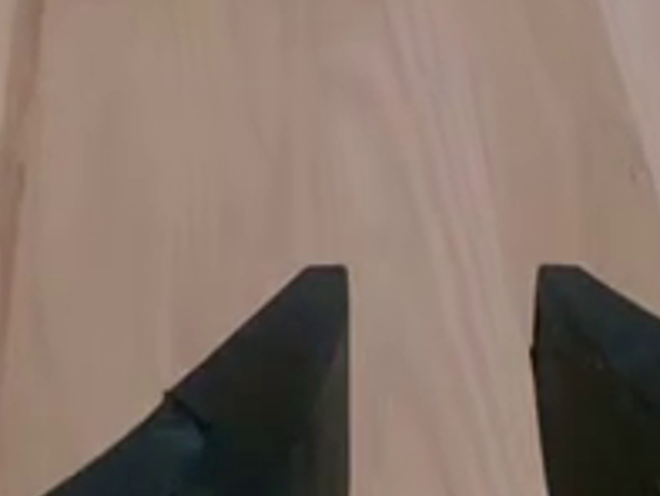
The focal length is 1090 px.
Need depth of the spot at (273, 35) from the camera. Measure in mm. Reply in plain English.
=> The distance between the lens and the spot at (273, 35) is 358 millimetres.
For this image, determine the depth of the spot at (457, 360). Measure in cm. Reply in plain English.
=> Looking through the camera, the spot at (457, 360) is about 30 centimetres away.
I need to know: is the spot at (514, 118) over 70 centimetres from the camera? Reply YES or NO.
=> NO
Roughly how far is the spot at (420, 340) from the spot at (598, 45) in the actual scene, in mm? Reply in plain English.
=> Measured in 3D, the distance from the spot at (420, 340) to the spot at (598, 45) is 120 millimetres.
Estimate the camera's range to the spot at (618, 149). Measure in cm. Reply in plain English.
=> The distance between the lens and the spot at (618, 149) is 33 centimetres.
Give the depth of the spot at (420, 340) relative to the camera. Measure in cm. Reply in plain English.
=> In this image, the depth of the spot at (420, 340) is roughly 30 centimetres.
